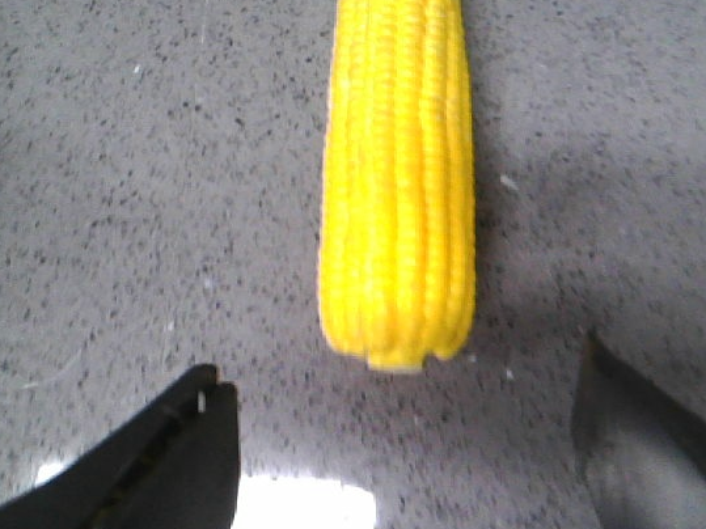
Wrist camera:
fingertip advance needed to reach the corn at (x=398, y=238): 84mm
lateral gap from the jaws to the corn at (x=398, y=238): Left 1mm
